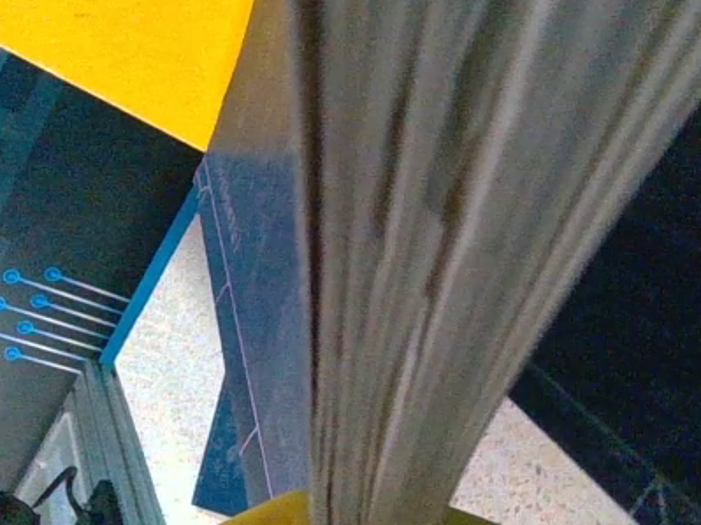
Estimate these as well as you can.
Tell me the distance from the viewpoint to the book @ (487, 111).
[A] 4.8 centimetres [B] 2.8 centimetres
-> A
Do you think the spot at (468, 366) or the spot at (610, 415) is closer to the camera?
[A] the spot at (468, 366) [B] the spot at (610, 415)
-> A
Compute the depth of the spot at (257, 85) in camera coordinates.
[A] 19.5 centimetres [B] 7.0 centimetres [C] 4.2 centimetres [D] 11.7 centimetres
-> A
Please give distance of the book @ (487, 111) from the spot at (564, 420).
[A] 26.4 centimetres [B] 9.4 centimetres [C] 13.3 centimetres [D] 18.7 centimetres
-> B
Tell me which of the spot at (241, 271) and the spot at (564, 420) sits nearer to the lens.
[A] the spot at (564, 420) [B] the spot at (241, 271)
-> A
